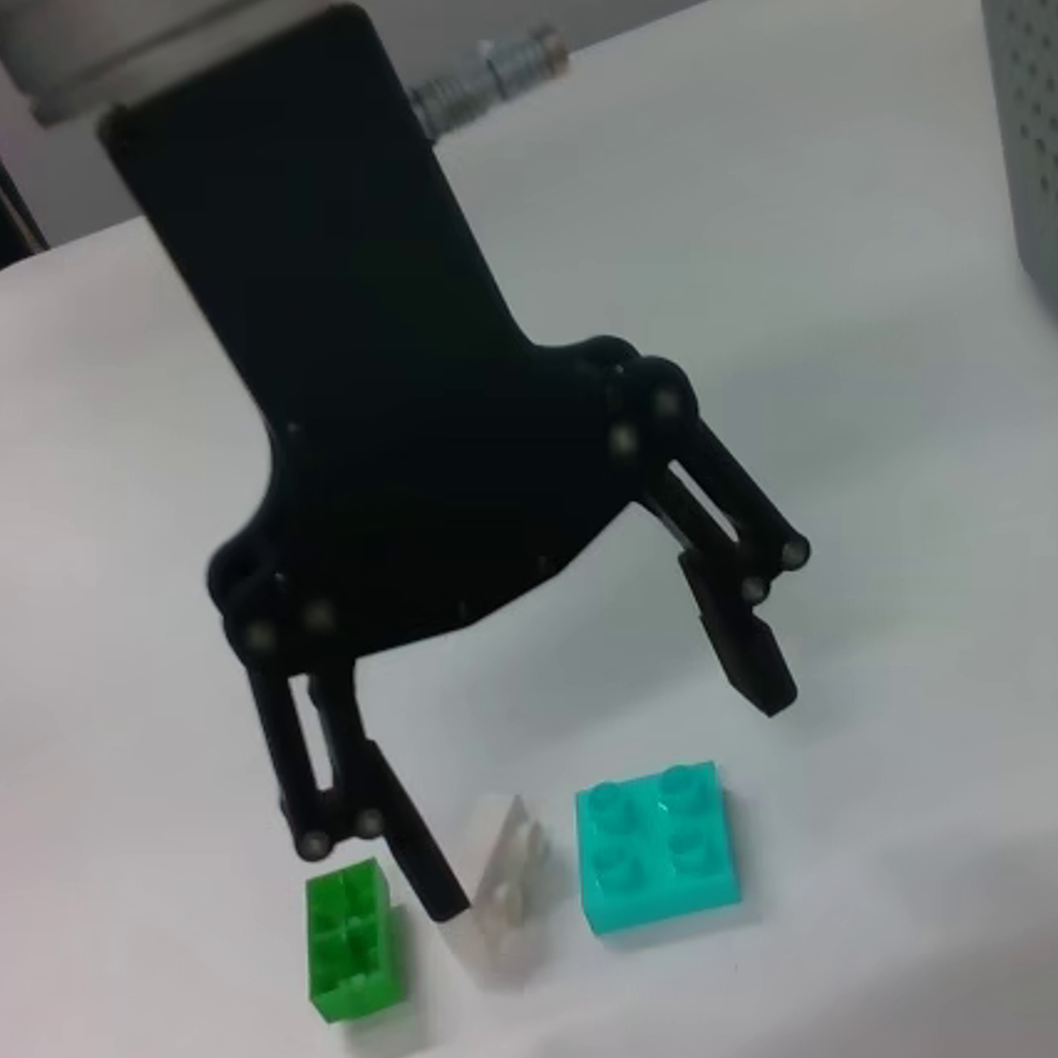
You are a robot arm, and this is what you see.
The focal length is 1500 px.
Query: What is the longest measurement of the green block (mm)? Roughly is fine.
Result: 32 millimeters
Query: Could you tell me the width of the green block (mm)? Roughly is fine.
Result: 18 millimeters
